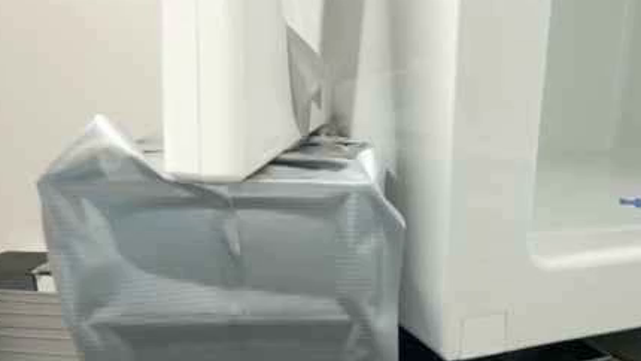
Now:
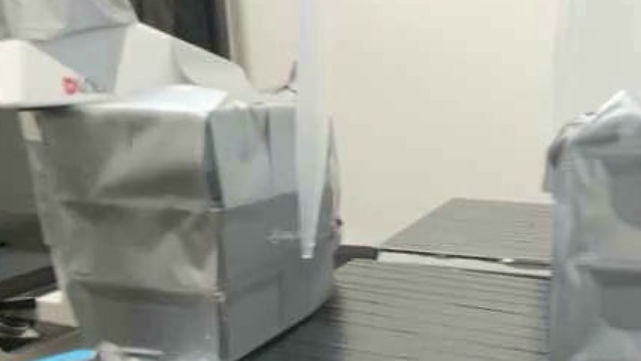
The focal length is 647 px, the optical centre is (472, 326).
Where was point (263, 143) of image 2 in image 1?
out of view
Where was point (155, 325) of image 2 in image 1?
out of view
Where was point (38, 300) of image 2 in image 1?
out of view
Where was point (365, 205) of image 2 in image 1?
hidden
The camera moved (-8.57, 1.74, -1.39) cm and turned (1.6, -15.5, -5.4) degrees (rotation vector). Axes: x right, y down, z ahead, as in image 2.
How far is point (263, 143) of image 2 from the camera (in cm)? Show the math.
Match in image 1: out of view, so can't triangulate
Depth: about 28.8 cm
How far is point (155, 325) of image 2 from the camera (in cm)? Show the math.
Match in image 1: out of view, so can't triangulate
Depth: about 29.2 cm
